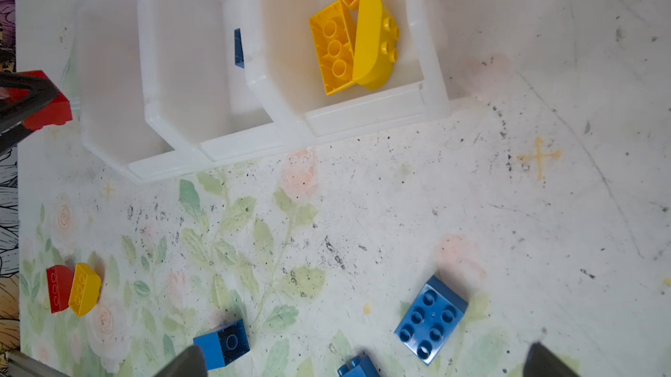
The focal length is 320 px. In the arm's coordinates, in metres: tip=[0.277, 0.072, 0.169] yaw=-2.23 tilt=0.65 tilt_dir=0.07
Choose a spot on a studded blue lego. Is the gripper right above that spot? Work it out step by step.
Studded blue lego: at (428, 324)
Going straight down, the gripper lands at: (465, 250)
Error right in the image: about -0.022 m
Error up in the image: about -0.047 m
Image right, in the arm's axes = (cos(yaw), sin(yaw)) = (cos(-2.23), sin(-2.23)) = (-0.612, -0.790)
Image up, in the arm's axes = (-sin(yaw), cos(yaw)) = (0.790, -0.612)
Move = error right * image right + error up * image up = -0.022 * (-0.612, -0.790) + (-0.047) * (0.790, -0.612) = (-0.024, 0.046) m
Goal = tip + move = (0.277, 0.072) + (-0.024, 0.046) = (0.253, 0.118) m
Distance to move = sqrt((-0.024)^2 + 0.046^2) = 0.052 m
Lined up (within 0.02 m)? 0.052 >= 0.02, so no
